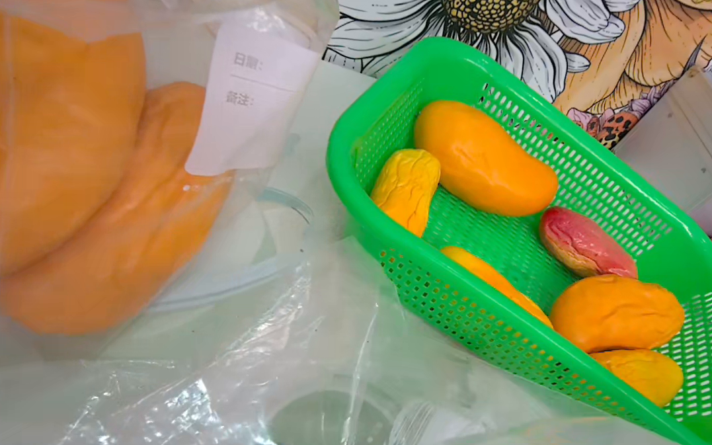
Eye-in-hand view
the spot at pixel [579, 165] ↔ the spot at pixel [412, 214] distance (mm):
210
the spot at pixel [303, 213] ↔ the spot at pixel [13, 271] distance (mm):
188
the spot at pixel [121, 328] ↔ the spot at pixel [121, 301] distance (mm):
31
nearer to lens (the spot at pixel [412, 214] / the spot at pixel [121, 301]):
spot at pixel [121, 301]
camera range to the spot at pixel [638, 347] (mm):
352
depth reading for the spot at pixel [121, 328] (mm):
282
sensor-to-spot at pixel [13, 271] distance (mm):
230
